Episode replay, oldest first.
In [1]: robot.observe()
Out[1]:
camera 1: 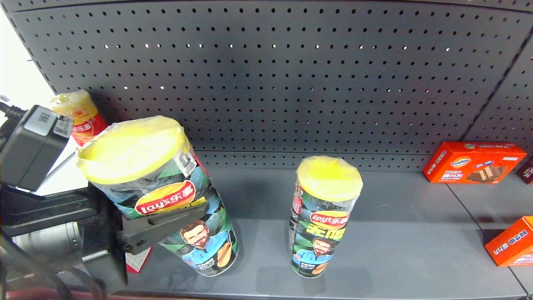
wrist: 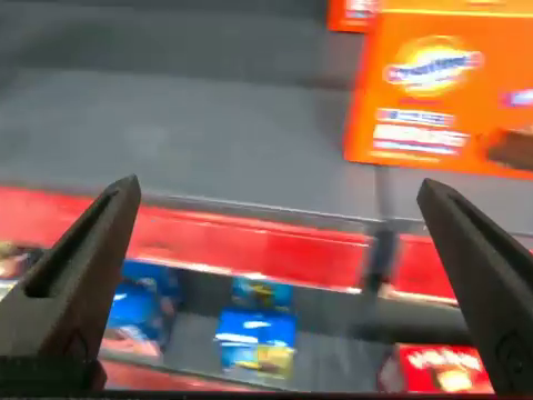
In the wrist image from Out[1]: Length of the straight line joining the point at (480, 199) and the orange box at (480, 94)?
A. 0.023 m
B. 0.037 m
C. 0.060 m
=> C
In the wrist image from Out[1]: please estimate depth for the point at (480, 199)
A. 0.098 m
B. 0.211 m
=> B
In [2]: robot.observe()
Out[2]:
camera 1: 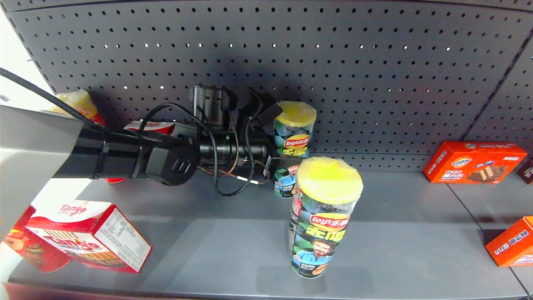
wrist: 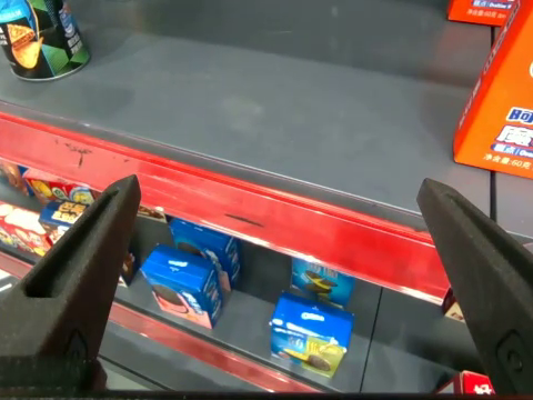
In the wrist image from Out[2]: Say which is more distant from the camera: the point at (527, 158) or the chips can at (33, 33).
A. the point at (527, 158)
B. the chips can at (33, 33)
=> B
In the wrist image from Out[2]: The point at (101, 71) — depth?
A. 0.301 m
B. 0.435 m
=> A
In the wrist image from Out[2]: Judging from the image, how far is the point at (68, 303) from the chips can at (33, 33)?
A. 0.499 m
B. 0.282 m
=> B
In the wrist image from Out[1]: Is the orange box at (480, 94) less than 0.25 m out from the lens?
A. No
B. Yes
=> B
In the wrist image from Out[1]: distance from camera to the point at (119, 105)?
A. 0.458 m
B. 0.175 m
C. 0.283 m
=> C
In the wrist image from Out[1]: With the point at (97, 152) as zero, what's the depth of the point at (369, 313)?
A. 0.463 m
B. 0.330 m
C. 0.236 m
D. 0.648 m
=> B
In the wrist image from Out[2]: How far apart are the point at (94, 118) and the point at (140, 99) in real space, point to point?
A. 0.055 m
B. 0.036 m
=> B
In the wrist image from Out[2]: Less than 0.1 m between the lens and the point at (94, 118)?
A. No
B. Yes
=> A
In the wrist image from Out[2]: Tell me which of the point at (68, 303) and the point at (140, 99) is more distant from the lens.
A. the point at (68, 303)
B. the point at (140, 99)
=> B
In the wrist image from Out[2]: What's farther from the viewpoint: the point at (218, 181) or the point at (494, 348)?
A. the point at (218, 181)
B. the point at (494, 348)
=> A
